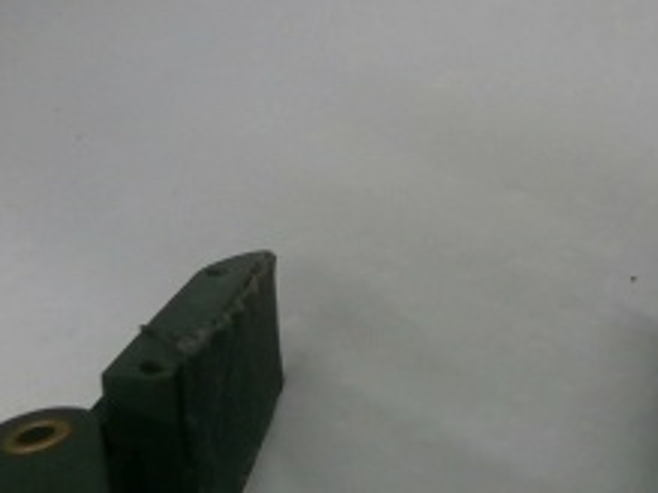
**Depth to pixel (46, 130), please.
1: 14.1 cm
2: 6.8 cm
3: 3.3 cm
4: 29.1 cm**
1

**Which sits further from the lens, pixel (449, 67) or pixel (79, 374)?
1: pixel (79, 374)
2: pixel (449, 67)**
2

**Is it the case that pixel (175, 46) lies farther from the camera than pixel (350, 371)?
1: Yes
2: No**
1

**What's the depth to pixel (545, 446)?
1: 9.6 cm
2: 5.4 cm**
1

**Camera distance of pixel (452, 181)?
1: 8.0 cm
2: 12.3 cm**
2

